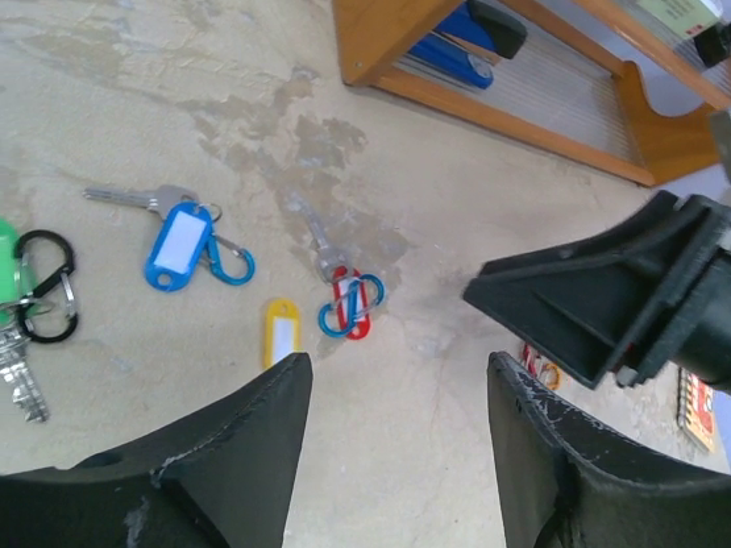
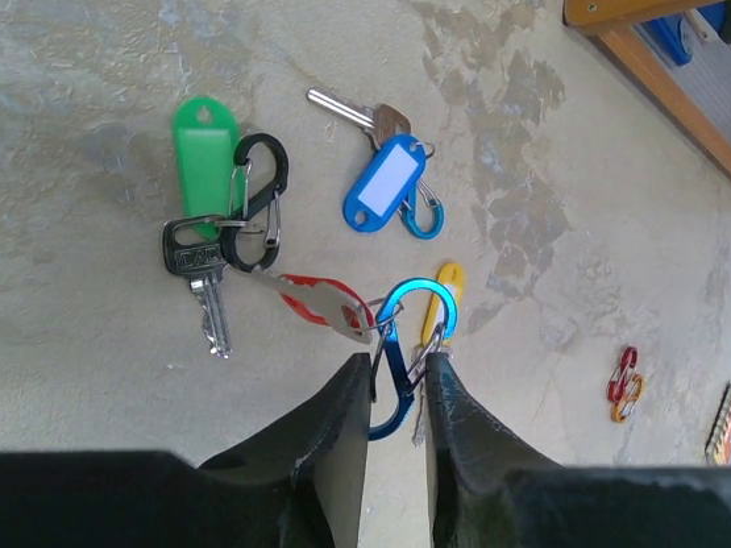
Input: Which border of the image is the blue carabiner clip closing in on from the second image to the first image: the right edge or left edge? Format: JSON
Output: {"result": "left edge"}
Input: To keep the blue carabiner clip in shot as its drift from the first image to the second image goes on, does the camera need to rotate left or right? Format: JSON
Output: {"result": "right"}
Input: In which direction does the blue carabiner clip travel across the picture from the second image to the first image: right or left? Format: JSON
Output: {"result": "left"}
